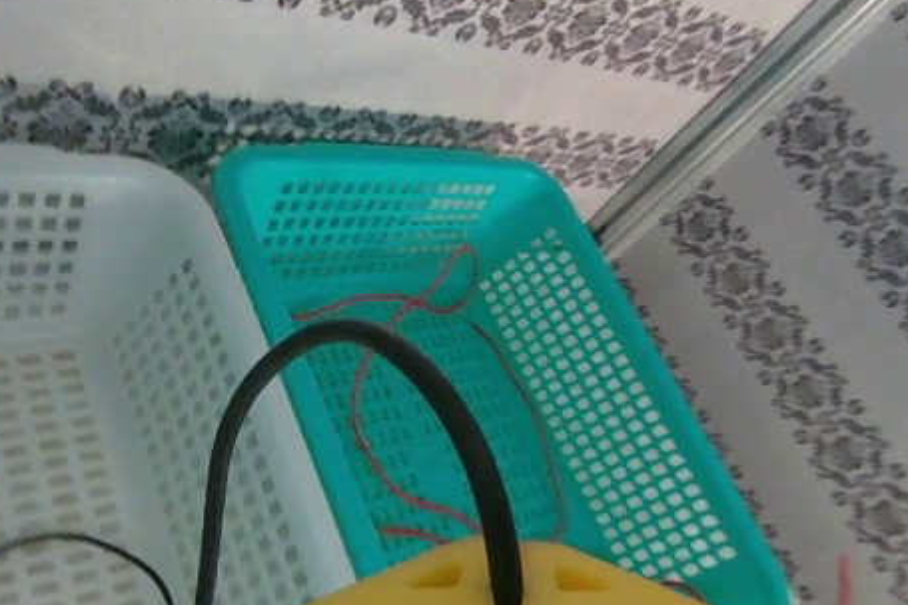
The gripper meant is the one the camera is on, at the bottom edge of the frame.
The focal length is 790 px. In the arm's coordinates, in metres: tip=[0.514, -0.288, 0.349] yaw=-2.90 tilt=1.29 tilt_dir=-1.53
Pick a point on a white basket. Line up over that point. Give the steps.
White basket: at (68, 334)
Spot straight below the gripper: below the image
Offset right in the image ≈ -0.065 m
Offset up in the image ≈ 0.226 m
Image right, in the arm's axes = (cos(yaw), sin(yaw)) = (cos(-2.90), sin(-2.90)) = (-0.971, -0.239)
Image up, in the arm's axes = (-sin(yaw), cos(yaw)) = (0.239, -0.971)
Move = offset right × image right + offset up × image up = -0.065 × (-0.971, -0.239) + 0.226 × (0.239, -0.971) = (0.117, -0.204) m
Target = tip + move = (0.514, -0.288) + (0.117, -0.204) = (0.631, -0.492) m
Distance to move = √(0.117² + (-0.204)²) = 0.235 m
Lined up before the move (within 0.02 m)? 0.235 ≥ 0.02, so no
